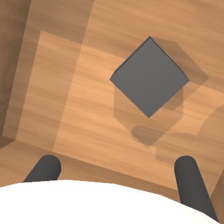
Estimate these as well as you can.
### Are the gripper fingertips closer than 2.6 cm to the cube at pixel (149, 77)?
no

